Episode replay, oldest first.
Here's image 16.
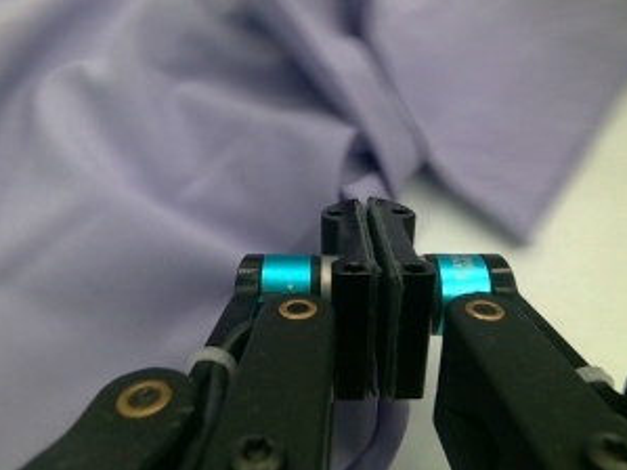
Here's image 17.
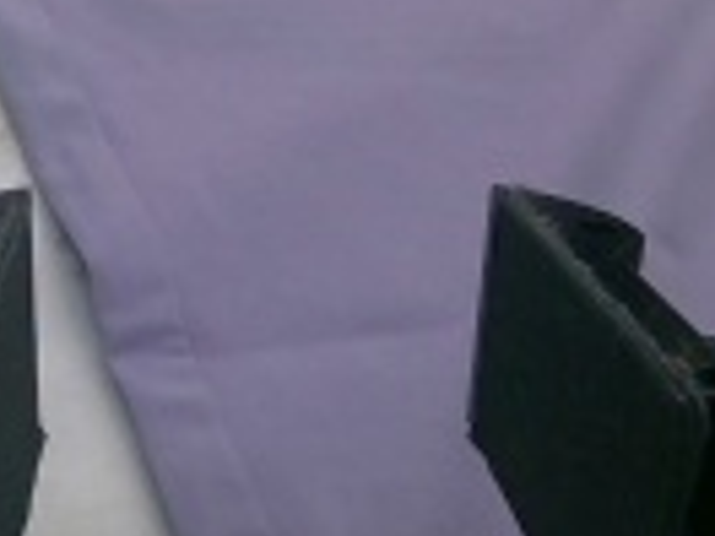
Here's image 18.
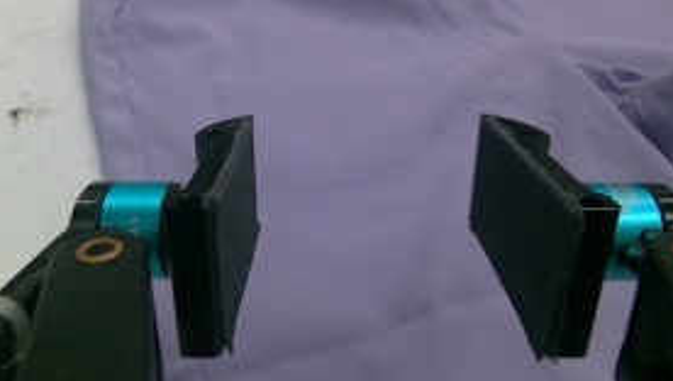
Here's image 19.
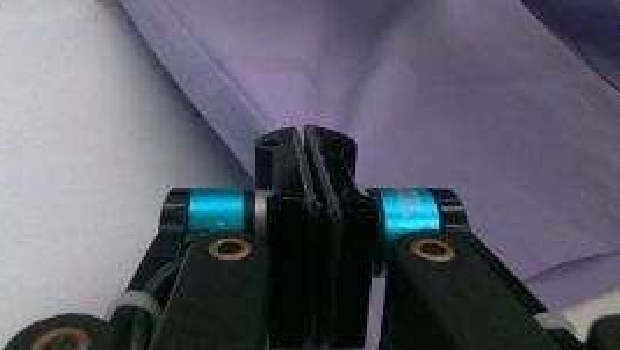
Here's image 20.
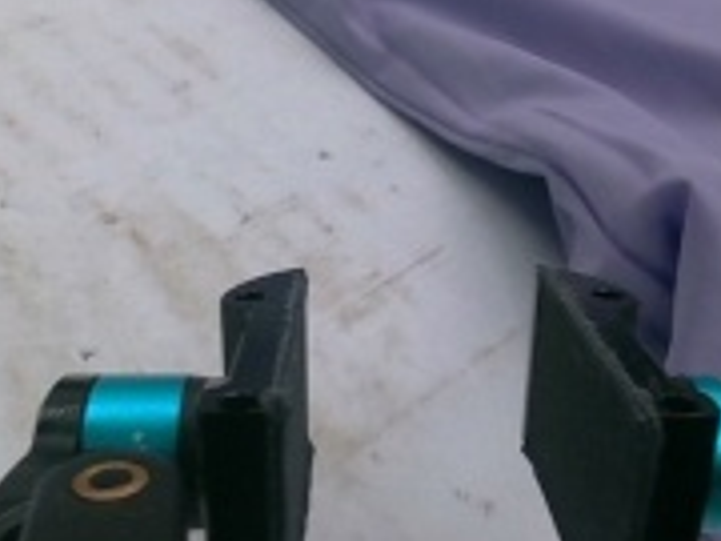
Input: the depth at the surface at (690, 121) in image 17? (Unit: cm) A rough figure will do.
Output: 23 centimetres.
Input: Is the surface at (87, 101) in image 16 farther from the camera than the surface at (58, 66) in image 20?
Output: No.
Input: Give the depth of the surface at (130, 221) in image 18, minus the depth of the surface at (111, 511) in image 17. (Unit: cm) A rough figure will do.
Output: -6 centimetres.
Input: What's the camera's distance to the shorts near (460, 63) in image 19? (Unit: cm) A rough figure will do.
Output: 23 centimetres.
